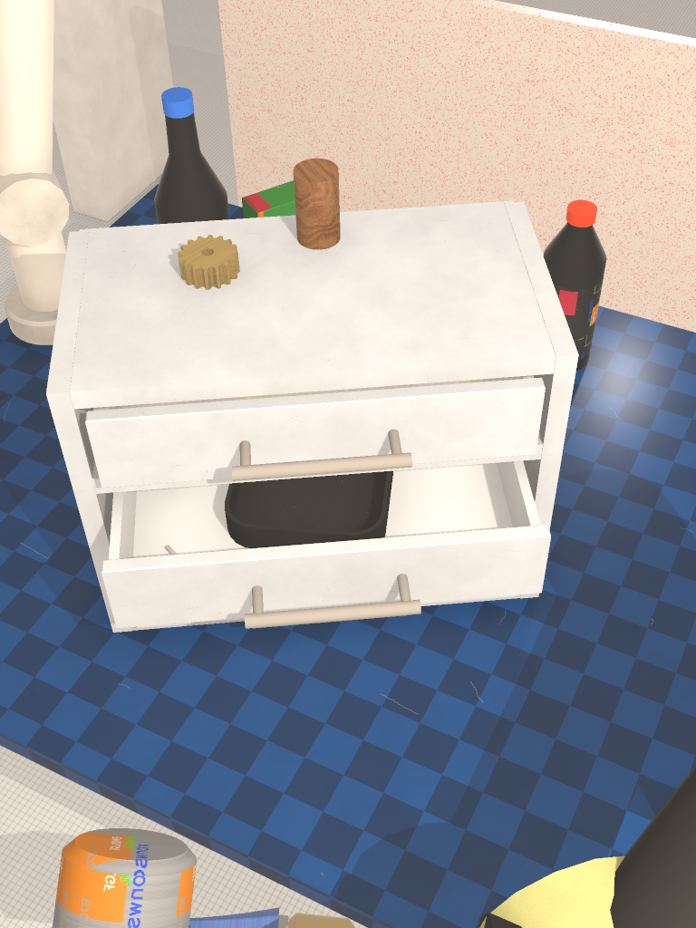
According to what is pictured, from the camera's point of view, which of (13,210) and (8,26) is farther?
(13,210)

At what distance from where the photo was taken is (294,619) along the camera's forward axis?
0.848m

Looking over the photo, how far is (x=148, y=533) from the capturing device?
0.960m

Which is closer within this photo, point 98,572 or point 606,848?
point 606,848

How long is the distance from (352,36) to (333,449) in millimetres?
842

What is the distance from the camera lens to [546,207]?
1536mm

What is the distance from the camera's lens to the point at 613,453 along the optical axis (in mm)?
1172

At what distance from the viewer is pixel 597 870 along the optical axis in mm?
616

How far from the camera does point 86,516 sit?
91.2cm

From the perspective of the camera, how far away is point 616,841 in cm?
87.8

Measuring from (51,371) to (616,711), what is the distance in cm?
54.0

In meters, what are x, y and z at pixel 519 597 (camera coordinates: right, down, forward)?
(0.158, 0.123, 1.043)

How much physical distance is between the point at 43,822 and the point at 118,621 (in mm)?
856

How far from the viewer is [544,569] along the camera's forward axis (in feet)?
2.914

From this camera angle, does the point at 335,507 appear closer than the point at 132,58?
Yes

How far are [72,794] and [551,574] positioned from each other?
905 millimetres

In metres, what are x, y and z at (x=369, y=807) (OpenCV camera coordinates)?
(0.017, 0.273, 0.901)
